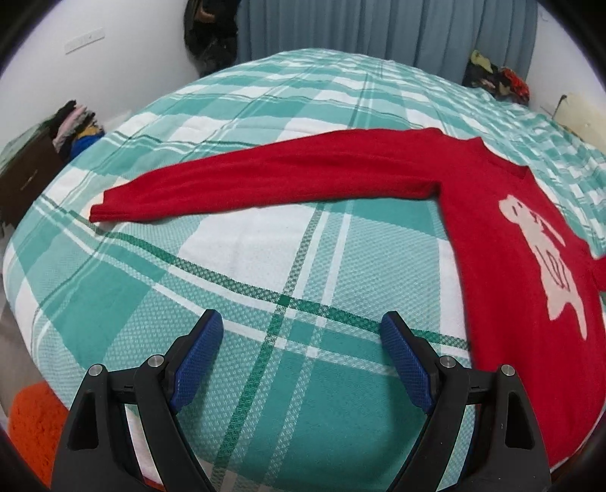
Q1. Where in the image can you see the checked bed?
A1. (242, 378)

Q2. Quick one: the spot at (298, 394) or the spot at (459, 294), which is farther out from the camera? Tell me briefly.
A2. The more distant is the spot at (459, 294).

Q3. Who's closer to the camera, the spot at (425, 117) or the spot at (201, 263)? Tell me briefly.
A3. Should be the spot at (201, 263).

